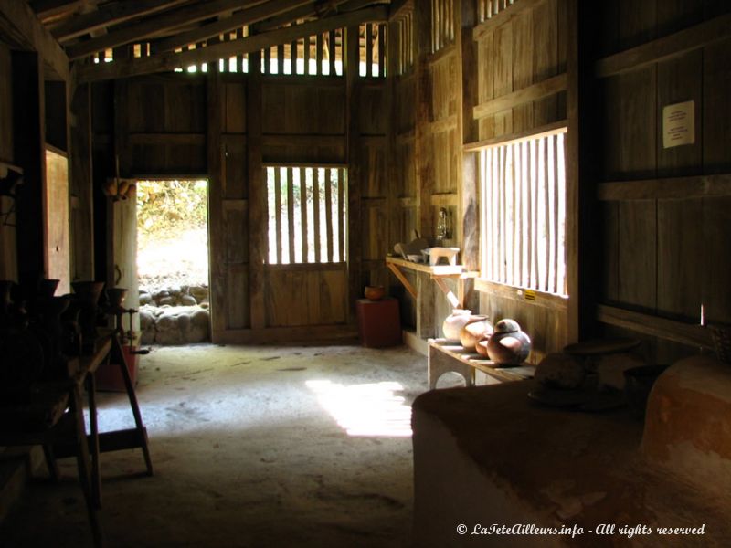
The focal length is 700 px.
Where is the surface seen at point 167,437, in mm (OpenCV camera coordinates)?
(-1584, 1306, 5617)

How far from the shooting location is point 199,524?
4.00 m

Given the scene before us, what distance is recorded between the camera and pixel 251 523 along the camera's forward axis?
4012 mm

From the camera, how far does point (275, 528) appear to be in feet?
13.0

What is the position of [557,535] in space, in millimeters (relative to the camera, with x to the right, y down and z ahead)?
(592, 806, 2160)

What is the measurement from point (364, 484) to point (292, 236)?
18.5 ft

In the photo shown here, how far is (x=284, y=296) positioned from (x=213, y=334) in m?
1.10

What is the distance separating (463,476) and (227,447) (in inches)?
116

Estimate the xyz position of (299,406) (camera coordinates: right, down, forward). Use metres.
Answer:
(-0.61, 1.23, 6.46)

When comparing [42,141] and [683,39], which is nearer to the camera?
[683,39]

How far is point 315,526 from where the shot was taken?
3.98 metres

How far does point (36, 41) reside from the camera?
513 centimetres

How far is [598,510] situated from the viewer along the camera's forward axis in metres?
2.23

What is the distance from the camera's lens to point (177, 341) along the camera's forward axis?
9523 mm

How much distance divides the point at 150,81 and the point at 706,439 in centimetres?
846

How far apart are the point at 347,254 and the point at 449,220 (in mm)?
2327

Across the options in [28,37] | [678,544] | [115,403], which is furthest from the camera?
[115,403]

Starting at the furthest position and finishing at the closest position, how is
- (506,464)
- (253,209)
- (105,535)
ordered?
1. (253,209)
2. (105,535)
3. (506,464)

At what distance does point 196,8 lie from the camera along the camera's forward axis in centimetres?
727

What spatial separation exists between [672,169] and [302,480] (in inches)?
120

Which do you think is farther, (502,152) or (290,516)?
(502,152)

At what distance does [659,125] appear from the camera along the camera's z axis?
431cm

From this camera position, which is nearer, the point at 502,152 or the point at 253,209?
the point at 502,152
